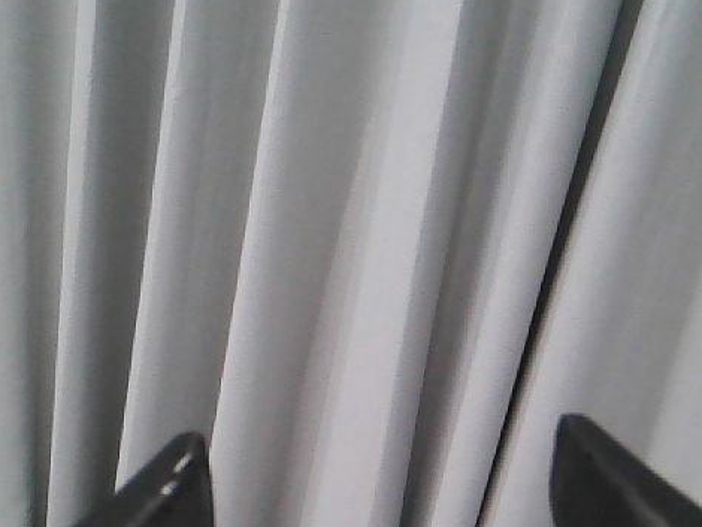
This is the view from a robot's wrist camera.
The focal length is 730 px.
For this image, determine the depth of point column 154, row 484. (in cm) ~9.0 cm.
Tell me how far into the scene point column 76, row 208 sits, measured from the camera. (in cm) ~65.7 cm.
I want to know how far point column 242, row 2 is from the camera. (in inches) ~24.6 in.
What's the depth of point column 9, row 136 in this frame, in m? ~0.678 m.
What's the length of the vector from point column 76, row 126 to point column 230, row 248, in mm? ~165 mm.
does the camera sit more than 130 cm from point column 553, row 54 No.
